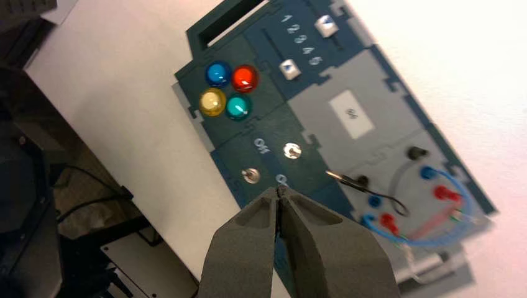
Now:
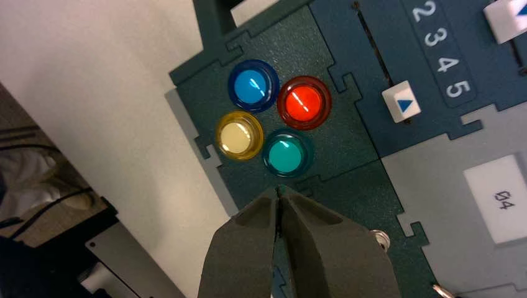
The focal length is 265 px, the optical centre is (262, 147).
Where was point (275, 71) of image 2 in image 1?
[228, 65]
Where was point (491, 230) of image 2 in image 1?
[349, 131]
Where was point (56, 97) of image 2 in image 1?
[97, 117]
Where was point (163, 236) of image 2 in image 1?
[166, 210]
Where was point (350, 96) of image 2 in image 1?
[267, 71]
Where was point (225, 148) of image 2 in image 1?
[205, 110]
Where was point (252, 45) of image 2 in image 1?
[217, 53]
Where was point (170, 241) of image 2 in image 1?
[172, 213]
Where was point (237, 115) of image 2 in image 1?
[210, 90]
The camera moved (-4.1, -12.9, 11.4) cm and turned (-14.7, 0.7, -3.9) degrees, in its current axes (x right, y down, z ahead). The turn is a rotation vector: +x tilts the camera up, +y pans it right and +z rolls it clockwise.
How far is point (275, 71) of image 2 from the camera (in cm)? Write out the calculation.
In image 1: (228, 65)
Lens distortion: small
With the camera's turn undone = (228, 65) rotated by (14.7, -0.7, 3.9) degrees = (229, -21)
Disparity in y = -21 - 71 = -92 px
Pixels from centre = -21 - 147 = -168 px
Depth = (focal length · move down - pixels from centre · move ahead) / disparity = (265 · (-12.9) - (-168) · 11.4) / (-92) = (-3418.5 - (-1915.2)) / (-92) = -1503.3 / (-92) = 16.3 cm
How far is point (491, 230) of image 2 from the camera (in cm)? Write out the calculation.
In image 1: (349, 131)
Lens distortion: small
With the camera's turn undone = (349, 131) rotated by (14.7, -0.7, 3.9) degrees = (353, 67)
Disparity in y = 67 - 230 = -163 px
Pixels from centre = 67 - 147 = -80 px
Depth = (focal length · move down - pixels from centre · move ahead) / disparity = (265 · (-12.9) - (-80) · 11.4) / (-163) = (-3418.5 - (-912)) / (-163) = -2506.5 / (-163) = 15.4 cm
